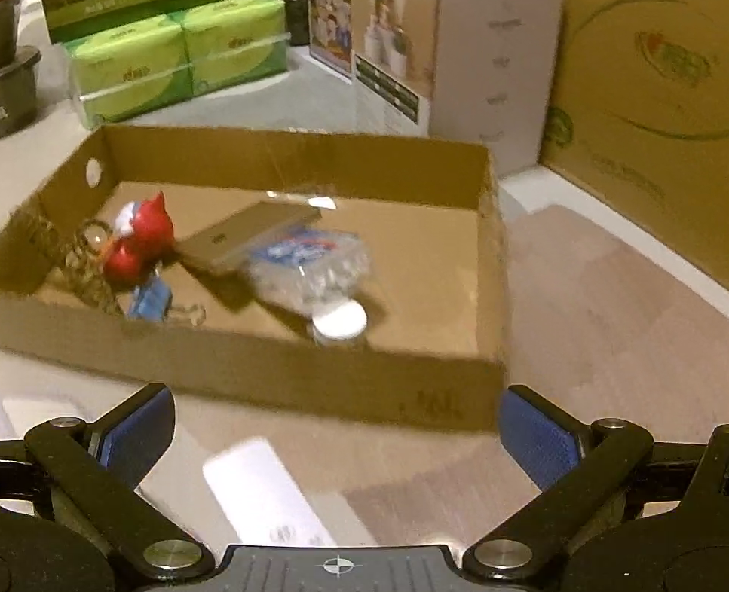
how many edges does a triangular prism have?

Nine edges.

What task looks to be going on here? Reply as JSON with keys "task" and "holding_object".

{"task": "picking or placing small items in an open box", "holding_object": false}

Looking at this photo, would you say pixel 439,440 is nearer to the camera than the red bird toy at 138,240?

yep

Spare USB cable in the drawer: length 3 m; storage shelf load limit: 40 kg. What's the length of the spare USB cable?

The spare USB cable is 3 m long.

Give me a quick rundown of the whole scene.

A shallow open cardboard box sits on a tabletop with a few small items inside, including a red figurine, a clear pack with a blue label and something with a white round cap. Green packs and more boxes stand behind it. Two gripper fingers with blue pads are in the foreground.

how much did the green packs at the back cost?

Can't tell from the photo.

